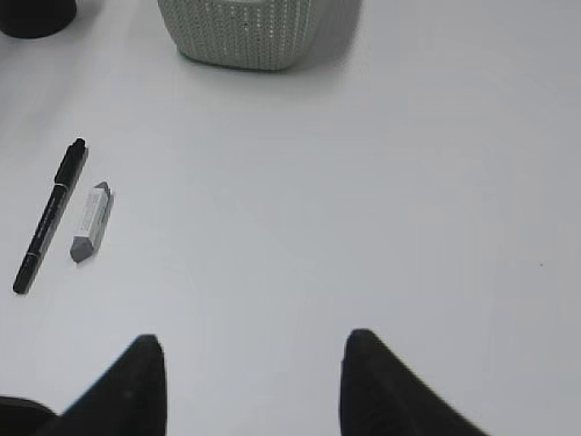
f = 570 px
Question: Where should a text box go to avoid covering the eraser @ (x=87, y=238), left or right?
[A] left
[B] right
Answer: B

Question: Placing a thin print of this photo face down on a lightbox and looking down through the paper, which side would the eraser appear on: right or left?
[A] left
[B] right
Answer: B

